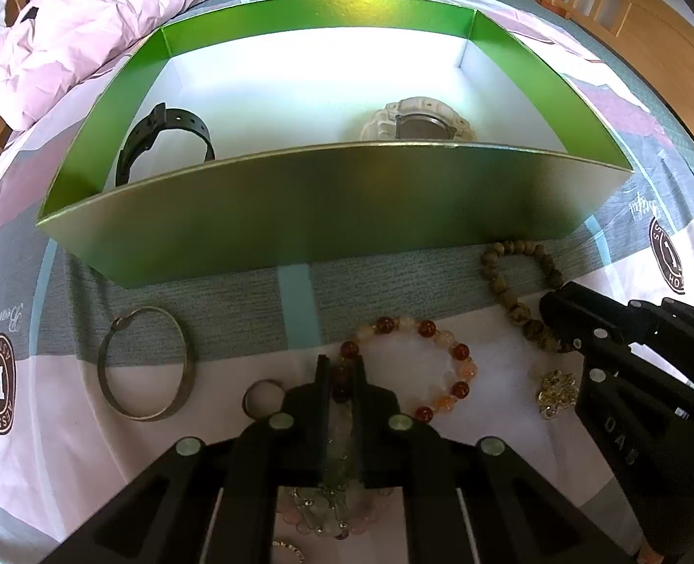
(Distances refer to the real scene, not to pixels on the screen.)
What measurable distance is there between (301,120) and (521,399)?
211 mm

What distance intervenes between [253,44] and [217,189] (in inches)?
7.88

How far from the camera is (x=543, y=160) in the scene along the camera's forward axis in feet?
0.288

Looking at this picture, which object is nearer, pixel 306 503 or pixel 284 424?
pixel 284 424

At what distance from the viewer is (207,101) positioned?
0.633 feet

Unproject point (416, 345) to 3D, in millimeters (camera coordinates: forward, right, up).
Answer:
(129, 31, -28)

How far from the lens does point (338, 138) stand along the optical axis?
17.5cm

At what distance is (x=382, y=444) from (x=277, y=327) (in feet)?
0.250

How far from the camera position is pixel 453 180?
98 mm

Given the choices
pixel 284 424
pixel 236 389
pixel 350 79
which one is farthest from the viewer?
pixel 350 79

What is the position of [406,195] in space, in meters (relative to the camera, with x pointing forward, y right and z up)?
(0.104, 0.021, 0.031)

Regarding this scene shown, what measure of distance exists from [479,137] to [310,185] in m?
0.160

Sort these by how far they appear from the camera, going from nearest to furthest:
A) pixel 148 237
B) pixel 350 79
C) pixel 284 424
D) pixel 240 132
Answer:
1. pixel 284 424
2. pixel 148 237
3. pixel 240 132
4. pixel 350 79

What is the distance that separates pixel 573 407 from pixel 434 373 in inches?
3.48

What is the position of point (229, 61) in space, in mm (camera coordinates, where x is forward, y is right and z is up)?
(191, -99, 191)

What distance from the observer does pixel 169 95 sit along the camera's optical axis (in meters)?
0.177

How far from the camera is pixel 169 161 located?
0.545 feet

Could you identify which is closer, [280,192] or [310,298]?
[280,192]

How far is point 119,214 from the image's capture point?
0.080 m

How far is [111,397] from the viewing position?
0.355ft

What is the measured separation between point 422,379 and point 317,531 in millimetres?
83

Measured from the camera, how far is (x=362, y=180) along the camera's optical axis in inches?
3.65

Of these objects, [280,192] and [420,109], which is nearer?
[280,192]
